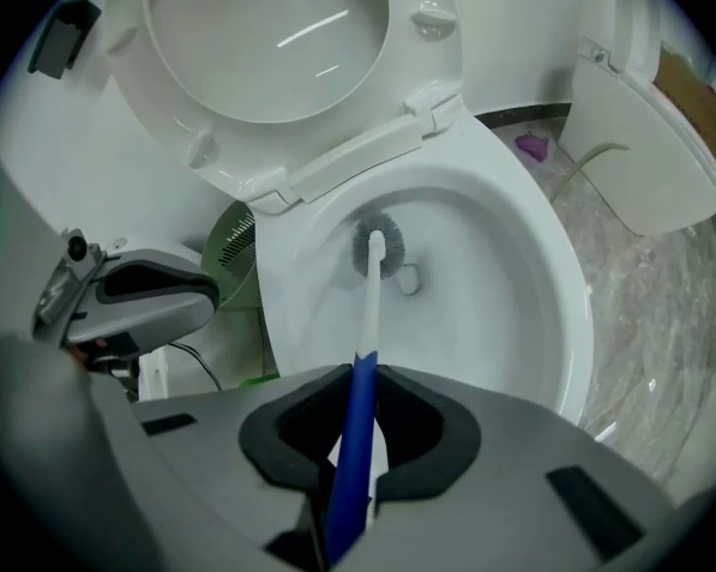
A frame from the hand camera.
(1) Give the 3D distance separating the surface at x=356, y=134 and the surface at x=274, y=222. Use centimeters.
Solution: Around 17.2 centimeters, point to point.
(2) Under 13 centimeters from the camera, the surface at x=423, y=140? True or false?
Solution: false
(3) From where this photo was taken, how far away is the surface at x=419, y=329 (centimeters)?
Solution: About 36.4 centimeters from the camera.
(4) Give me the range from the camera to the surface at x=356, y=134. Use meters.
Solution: Approximately 0.187 meters.
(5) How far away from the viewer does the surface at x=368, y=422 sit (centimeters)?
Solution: 8.8 centimeters from the camera.
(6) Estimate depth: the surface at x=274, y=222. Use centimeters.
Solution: That's 25.9 centimeters.
